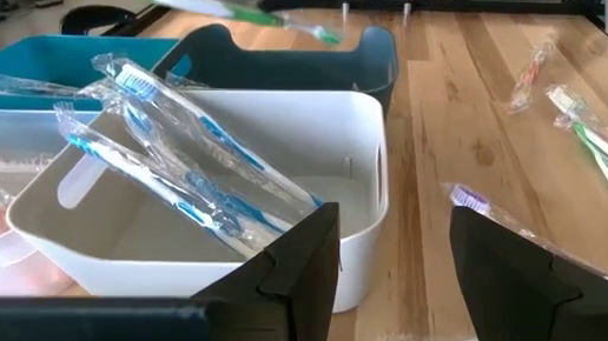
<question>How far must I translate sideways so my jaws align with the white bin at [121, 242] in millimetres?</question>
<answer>182 to the left</answer>
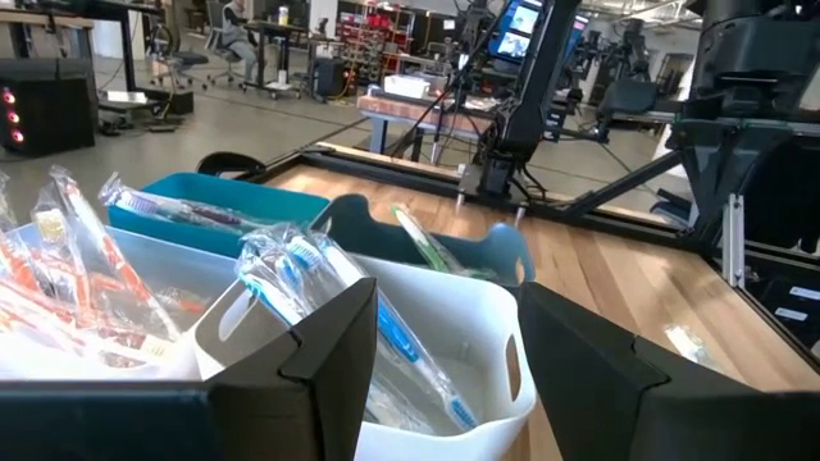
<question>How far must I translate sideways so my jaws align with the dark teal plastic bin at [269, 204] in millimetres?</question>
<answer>175 to the left</answer>
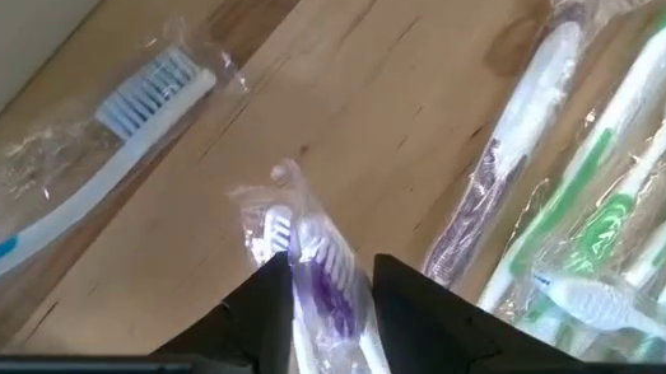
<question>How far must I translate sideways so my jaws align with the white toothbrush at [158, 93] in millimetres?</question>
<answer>46 to the left</answer>
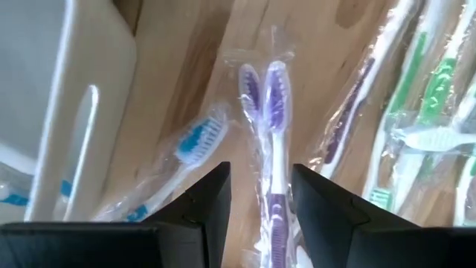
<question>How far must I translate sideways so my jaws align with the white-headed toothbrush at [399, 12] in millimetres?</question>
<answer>82 to the right</answer>
